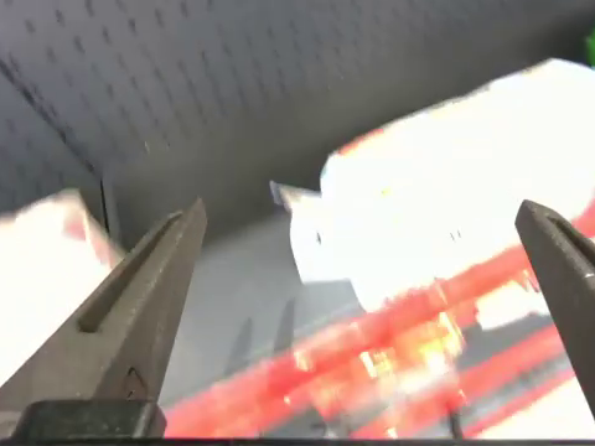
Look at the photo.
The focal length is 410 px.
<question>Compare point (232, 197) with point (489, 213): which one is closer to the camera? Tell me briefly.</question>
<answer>The closer one is point (489, 213).</answer>
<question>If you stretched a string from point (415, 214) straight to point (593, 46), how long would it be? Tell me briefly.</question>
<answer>Around 35.1 cm.</answer>
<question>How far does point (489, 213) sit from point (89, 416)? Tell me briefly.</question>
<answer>Roughly 29.3 cm.</answer>
